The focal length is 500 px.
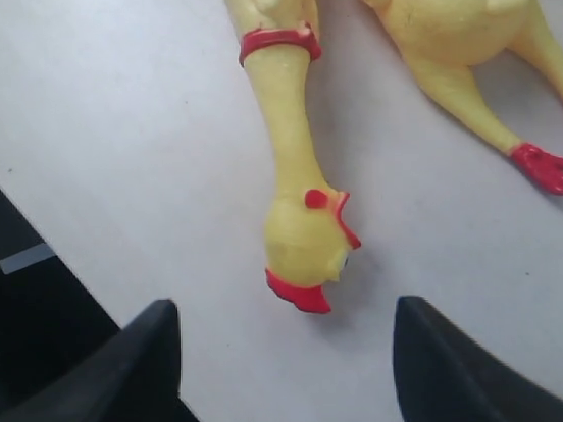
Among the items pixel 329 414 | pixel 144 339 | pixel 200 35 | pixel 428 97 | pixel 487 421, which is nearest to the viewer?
pixel 487 421

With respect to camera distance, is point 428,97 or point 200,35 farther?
point 200,35

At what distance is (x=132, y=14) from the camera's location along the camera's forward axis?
1.233ft

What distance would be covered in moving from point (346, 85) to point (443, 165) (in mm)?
87

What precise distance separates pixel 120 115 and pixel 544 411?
1.132ft

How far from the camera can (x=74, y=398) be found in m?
0.078

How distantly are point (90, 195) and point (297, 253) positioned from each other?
164 mm

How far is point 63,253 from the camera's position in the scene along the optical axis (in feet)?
1.161

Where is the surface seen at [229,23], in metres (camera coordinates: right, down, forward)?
(-0.038, -0.137, 0.368)

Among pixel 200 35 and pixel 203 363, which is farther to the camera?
pixel 200 35

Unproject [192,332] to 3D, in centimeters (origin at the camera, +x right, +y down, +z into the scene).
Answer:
(-5.9, 8.1, 33.8)

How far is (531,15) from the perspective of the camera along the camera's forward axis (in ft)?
1.028

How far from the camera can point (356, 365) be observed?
1.067ft

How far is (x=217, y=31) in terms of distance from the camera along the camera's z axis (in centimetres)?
36.8

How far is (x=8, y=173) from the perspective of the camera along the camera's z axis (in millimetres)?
367

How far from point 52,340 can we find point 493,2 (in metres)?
0.495

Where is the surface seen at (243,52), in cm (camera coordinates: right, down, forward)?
(-2.3, -9.7, 30.5)

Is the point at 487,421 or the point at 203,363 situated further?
the point at 203,363

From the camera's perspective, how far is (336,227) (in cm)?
29.6

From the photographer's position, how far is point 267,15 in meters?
0.287

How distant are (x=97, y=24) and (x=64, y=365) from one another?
34.2 centimetres

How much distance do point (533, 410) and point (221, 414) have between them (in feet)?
0.938

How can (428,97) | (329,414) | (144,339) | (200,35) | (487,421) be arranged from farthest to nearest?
(200,35) → (428,97) → (329,414) → (144,339) → (487,421)
